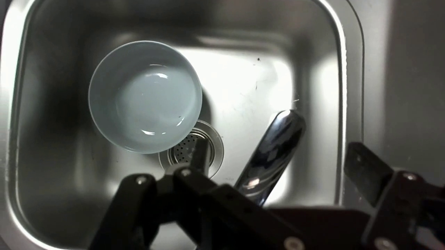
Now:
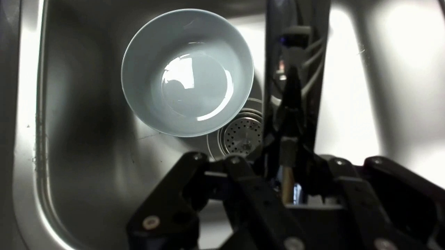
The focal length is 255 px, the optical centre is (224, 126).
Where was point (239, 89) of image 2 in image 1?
[191, 111]
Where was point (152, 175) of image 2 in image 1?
[108, 173]
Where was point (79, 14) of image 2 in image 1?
[54, 36]
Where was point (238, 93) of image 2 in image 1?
[190, 116]
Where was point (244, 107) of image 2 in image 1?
[194, 128]
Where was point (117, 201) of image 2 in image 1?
[74, 195]
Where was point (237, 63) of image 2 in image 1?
[192, 91]
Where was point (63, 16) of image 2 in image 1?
[39, 42]
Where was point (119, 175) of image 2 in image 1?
[79, 171]
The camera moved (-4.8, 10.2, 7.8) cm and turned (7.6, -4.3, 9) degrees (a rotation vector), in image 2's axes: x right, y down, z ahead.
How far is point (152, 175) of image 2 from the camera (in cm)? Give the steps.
In image 1: (108, 173)
Lens distortion: small
Without the rotation = (108, 173) rotated by (-7.6, 4.3, -9) degrees = (138, 223)
Shift in y = 223 - 175 = 48 px
Pixels from centre = 223 - 126 = 97 px
Depth = (focal length × move down - pixels from centre × move ahead) / shift = (255 × 10.2 - 97 × 7.8) / 48 = (2601 - 756.6) / 48 = 1844.4 / 48 = 38.4 cm
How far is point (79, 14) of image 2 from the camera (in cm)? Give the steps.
In image 1: (54, 36)
Lens distortion: small
Without the rotation = (54, 36) rotated by (-7.6, 4.3, -9) degrees = (76, 99)
Shift in y = 99 - 14 = 85 px
Pixels from centre = 99 - 126 = -27 px
Depth = (focal length × move down - pixels from centre × move ahead) / shift = (255 × 10.2 - (-27) × 7.8) / 85 = (2601 - (-210.6)) / 85 = 2811.6 / 85 = 33.1 cm
